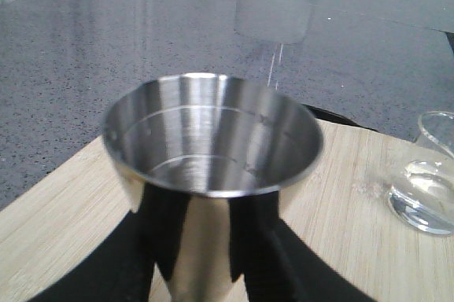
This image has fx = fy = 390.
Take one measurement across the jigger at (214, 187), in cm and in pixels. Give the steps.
Physical size ≈ 4.0 cm
Endpoints: (137, 216), (321, 147)
Size in the image = √((321 - 137)² + (216 - 147)²) = 197 px
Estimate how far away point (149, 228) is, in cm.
7.9
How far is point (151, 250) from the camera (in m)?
0.09
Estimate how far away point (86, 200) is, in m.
0.23
